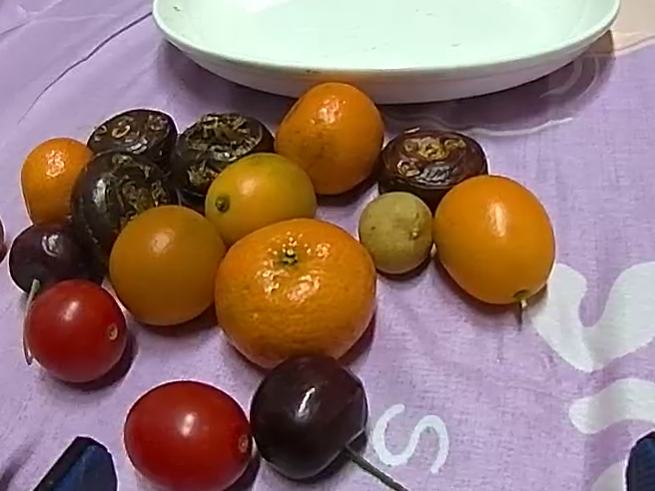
[INFO] estimated width of the dark cherry at pixel <308, 408>: 3 centimetres
[INFO] the white plate vs the dark cherry at pixel <308, 408> closest: the dark cherry
